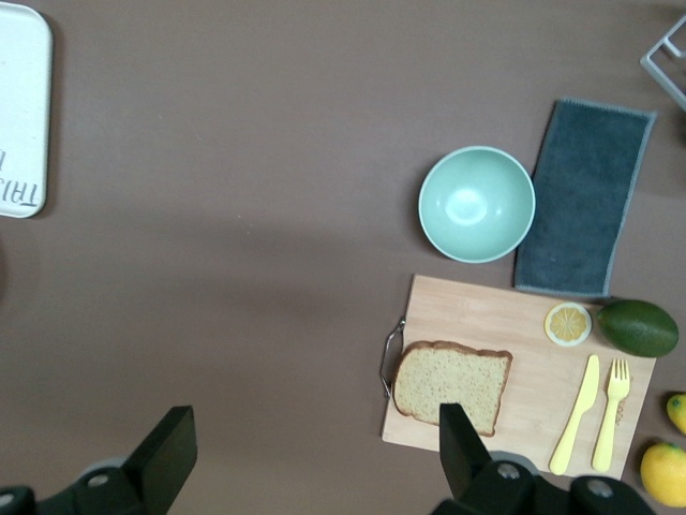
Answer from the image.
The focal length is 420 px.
How far is the spot at pixel x=267, y=284 away from the spot at pixel x=431, y=197? Measure in mm.
241 millimetres
Depth reading at the spot at pixel x=323, y=405? Measure in mm.
575 millimetres
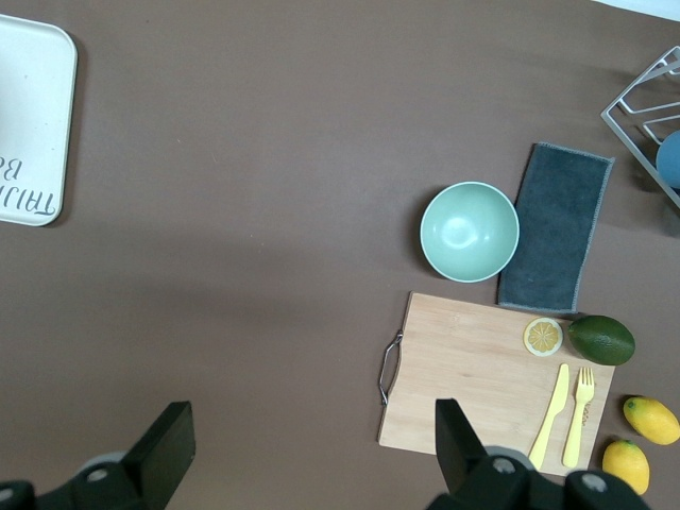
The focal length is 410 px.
How far is the spot at pixel x=563, y=434 away from the spot at pixel x=39, y=372? Measure in mm.
779 millimetres
Depth reading at the spot at pixel x=346, y=146? Measure in mm.
572 millimetres
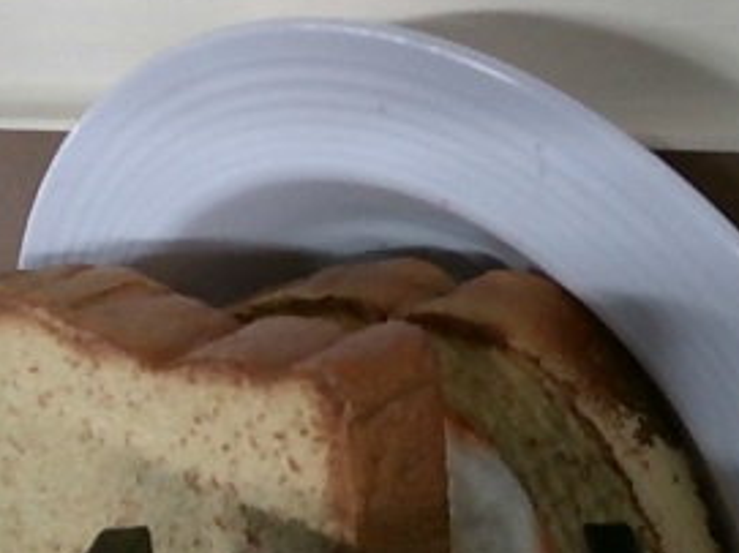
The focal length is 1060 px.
How far is the spot at pixel x=396, y=538 away from the spot at pixel x=107, y=527? Measure in mm.
57 millimetres
Depth reading at the spot at pixel x=669, y=415? Measure in mm.
164 millimetres
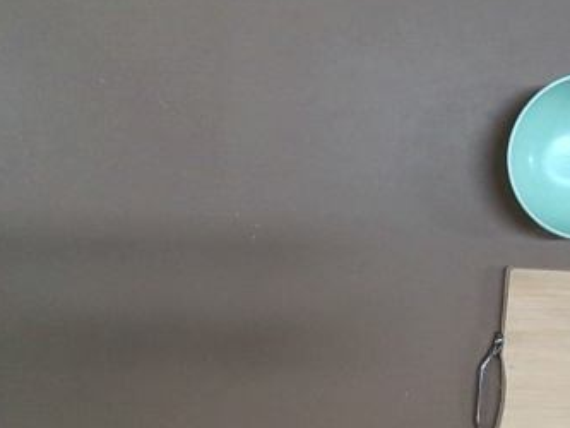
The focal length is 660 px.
How far is the spot at pixel x=447, y=14 away from the spot at pixel x=541, y=321? Measure in mm.
277 millimetres
Depth reading at the spot at pixel x=331, y=356? Measure in mm.
589 millimetres
